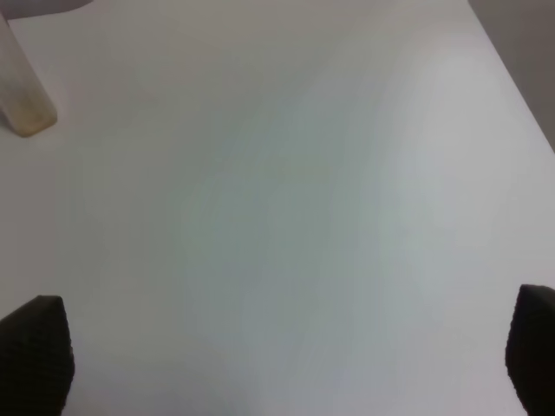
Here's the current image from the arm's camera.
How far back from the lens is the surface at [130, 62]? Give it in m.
0.576 m.
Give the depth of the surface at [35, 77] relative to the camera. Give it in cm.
49.1 cm.
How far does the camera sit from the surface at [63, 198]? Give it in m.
0.455 m.
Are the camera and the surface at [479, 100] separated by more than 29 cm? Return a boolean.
True
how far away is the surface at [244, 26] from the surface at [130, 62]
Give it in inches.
5.6 in.
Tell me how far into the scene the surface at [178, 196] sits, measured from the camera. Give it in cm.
46.3 cm.
